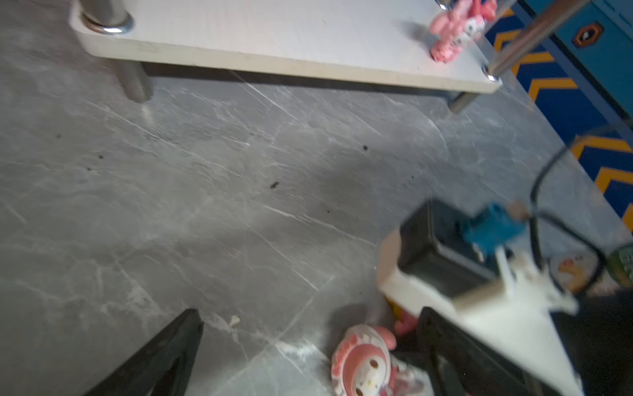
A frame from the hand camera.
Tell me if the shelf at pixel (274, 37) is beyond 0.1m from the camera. yes
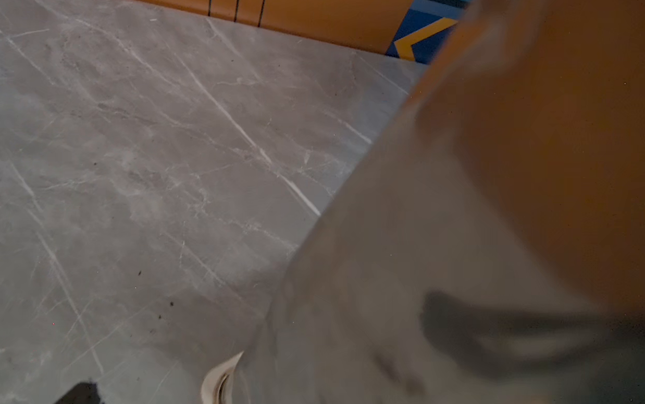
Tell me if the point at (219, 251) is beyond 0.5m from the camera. no
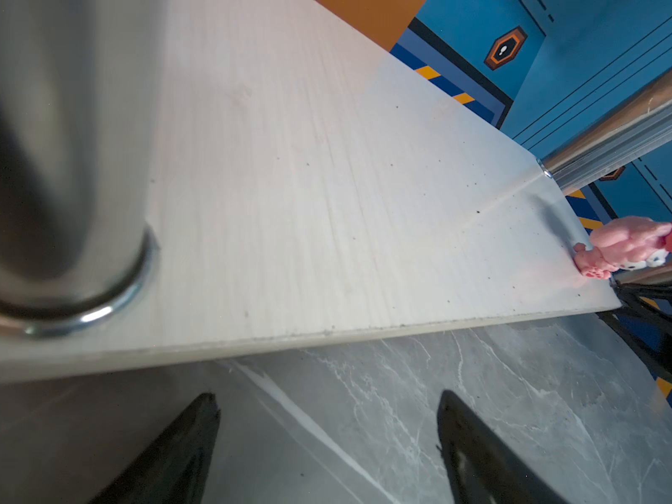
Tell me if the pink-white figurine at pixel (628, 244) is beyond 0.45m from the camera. no
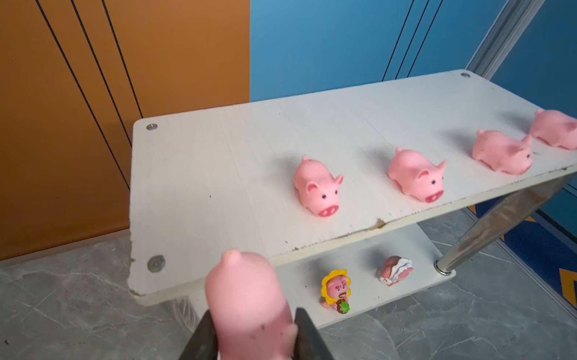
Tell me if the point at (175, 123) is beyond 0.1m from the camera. yes
